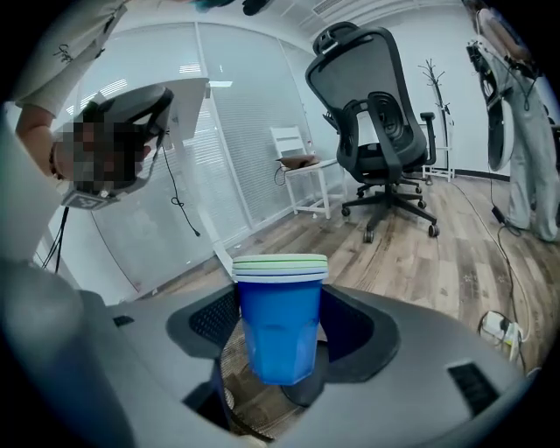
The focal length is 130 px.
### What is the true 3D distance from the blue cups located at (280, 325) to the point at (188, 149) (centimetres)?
111.9 cm.

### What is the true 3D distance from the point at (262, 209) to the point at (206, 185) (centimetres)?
51.2 cm.

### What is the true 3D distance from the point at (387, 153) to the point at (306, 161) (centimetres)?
56.2 cm.

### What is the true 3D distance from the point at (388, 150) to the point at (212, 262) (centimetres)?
120.6 cm.

